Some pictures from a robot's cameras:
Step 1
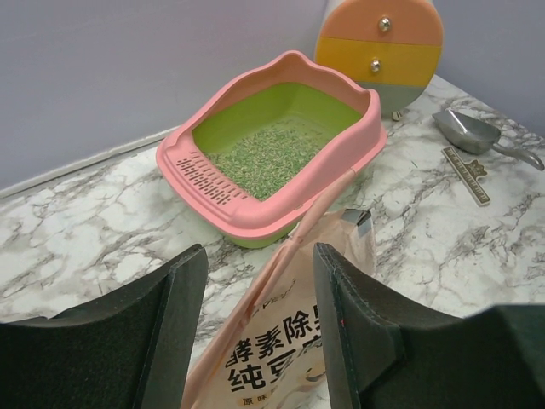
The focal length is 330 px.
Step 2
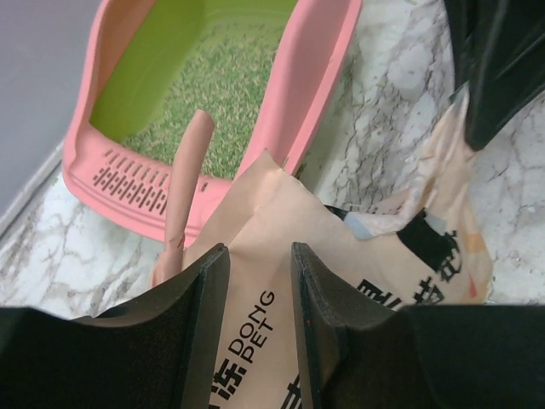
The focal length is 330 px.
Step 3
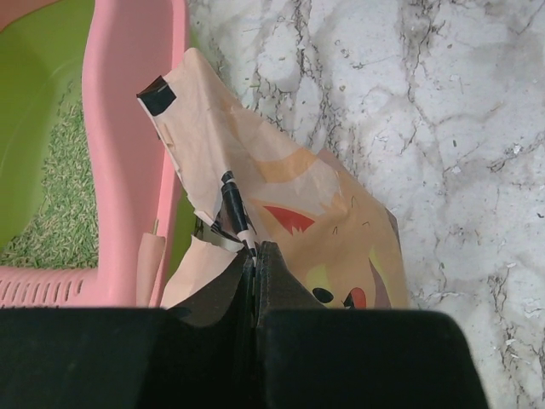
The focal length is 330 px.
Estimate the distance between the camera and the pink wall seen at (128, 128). About 0.237 meters.
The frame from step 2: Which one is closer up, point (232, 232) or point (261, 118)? Point (232, 232), it seems.
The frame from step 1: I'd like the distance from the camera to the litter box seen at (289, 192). Estimated at 0.467 meters.
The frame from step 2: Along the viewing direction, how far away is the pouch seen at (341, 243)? 0.162 meters, roughly.
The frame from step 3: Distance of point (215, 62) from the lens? Approximately 0.372 meters.
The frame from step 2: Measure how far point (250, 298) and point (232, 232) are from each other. I'd say 0.032 meters.
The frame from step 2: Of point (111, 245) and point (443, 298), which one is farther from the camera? Point (111, 245) sits farther back.
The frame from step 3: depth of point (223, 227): Around 0.151 meters.
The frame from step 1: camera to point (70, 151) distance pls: The camera is 0.651 meters from point (70, 151).
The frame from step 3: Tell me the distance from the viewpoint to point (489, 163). About 0.265 meters.
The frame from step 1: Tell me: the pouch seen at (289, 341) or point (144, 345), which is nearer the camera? It looks like point (144, 345) is nearer.
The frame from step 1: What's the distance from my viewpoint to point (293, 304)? It's about 0.257 meters away.
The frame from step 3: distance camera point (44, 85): 0.424 meters.
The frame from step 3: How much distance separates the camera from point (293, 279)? 0.099 meters, roughly.
